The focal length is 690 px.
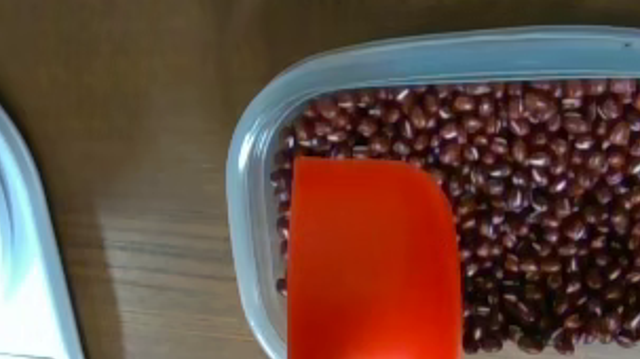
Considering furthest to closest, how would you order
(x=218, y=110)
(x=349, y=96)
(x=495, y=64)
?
(x=218, y=110) → (x=349, y=96) → (x=495, y=64)

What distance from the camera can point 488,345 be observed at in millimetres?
233

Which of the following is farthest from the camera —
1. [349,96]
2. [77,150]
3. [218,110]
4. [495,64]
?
[77,150]

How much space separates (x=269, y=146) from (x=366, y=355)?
0.137 metres

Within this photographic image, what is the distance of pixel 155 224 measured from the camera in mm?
330

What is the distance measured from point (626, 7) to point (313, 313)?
0.193 metres

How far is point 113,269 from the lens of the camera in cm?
34.7

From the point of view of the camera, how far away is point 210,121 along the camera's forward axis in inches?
12.04

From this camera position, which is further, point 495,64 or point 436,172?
point 436,172

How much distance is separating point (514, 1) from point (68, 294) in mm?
263

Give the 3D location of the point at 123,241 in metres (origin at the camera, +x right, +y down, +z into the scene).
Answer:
(-0.099, 0.032, 0.340)

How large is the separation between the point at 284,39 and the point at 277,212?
85 millimetres

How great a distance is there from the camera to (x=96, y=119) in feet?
1.074

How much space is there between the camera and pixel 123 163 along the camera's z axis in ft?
1.076

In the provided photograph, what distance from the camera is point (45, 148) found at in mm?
342

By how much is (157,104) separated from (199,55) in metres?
0.032

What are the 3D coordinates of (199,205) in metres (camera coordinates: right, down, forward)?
(-0.056, 0.013, 0.319)

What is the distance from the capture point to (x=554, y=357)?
239mm

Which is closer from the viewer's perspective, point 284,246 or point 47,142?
point 284,246

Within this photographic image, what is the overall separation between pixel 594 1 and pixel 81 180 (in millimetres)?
241

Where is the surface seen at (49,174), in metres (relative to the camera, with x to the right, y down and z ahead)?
(-0.138, -0.002, 0.345)

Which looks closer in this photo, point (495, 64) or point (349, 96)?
point (495, 64)

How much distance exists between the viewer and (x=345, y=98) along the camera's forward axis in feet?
0.723
